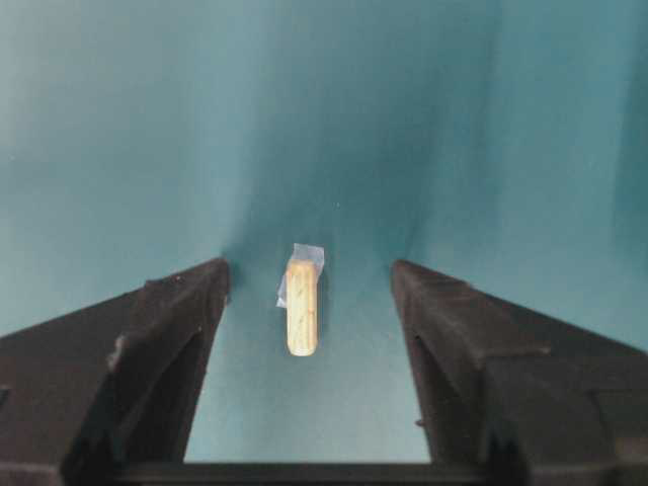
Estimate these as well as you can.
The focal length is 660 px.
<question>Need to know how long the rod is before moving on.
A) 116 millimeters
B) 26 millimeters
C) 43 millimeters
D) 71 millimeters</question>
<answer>B</answer>
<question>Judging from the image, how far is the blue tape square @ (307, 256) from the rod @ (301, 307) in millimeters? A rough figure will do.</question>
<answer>14 millimeters</answer>
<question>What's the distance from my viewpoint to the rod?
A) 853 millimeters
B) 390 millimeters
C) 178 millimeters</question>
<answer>C</answer>
